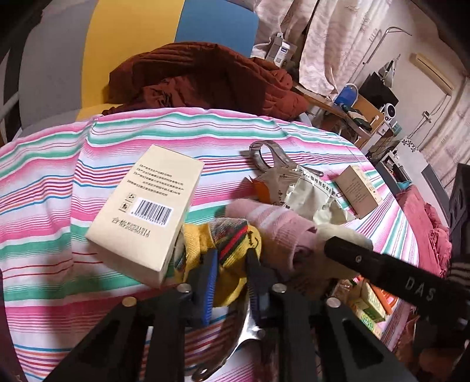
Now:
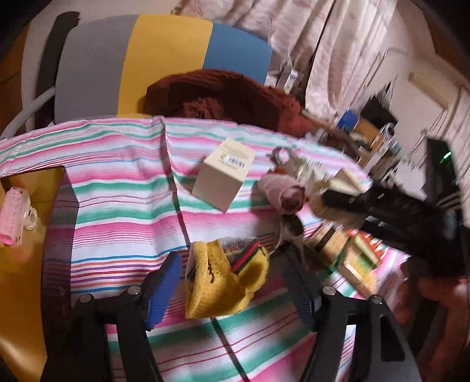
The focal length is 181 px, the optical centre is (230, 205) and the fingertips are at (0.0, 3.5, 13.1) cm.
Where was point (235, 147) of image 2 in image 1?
[161, 169]
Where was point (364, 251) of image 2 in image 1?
[373, 303]
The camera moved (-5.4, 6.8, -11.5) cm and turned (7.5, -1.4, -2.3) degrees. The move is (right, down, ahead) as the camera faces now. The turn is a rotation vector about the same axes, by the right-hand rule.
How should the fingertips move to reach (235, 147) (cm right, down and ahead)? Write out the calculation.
In image 1: (161, 169)
Lens distortion: small
Without the rotation = (161, 169) rotated by (-7.5, 1.4, 2.3) degrees = (168, 191)
Disparity in x = 168 - 235 = -67 px
Pixels from centre = 168 - 230 = -62 px
Depth = (focal length * move right - pixels from centre * move ahead) / disparity = (181 * (-5.4) - (-62) * (-11.5)) / (-67) = (-977.4 - 713) / (-67) = -1690.4 / (-67) = 25.2 cm
Right of the camera ~ 0.7 cm
Down from the camera ~ -8.4 cm
Offset = (right, down, depth) - fingertips = (0.7, -8.4, 25.2) - (0.0, 3.5, 13.1) = (0.7, -11.9, 12.1) cm
Between the fingers? no
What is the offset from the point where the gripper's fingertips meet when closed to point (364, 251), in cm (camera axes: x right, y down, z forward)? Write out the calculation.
In image 1: (373, 303)
Lens distortion: too large to triangulate
Depth ~ 23.3 cm
Right of the camera ~ 22.4 cm
Down from the camera ~ 7.7 cm
Offset = (right, down, depth) - fingertips = (22.4, 7.7, 23.3) - (0.0, 3.5, 13.1) = (22.4, 4.2, 10.2) cm
Between the fingers? no
